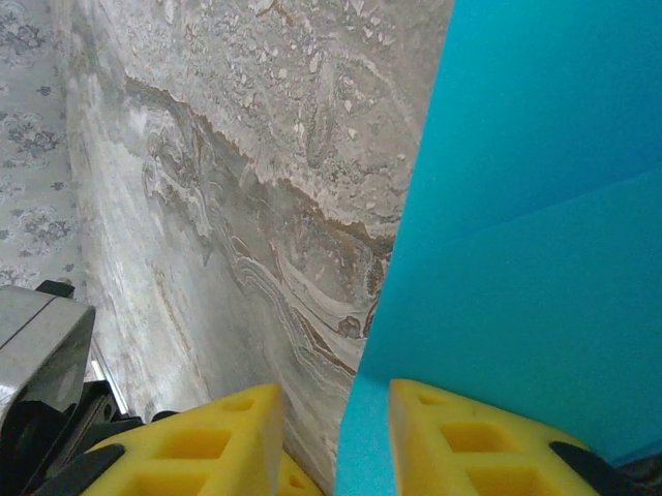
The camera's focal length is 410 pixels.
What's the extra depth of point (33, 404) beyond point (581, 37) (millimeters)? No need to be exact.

approximately 41 millimetres

